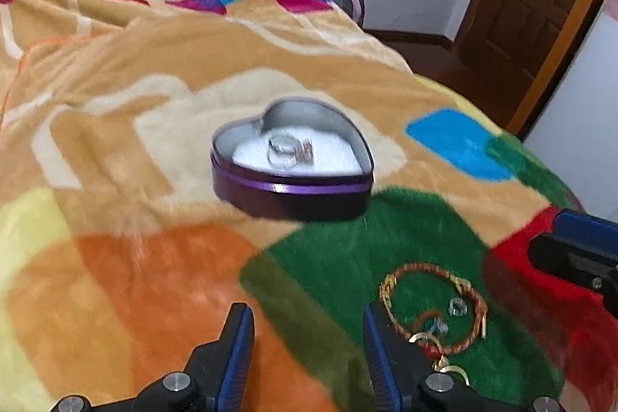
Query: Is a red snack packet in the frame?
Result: no
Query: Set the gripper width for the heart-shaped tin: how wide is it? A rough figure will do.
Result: To fit around the heart-shaped tin, the fingers should spread 97 mm.
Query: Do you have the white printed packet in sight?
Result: no
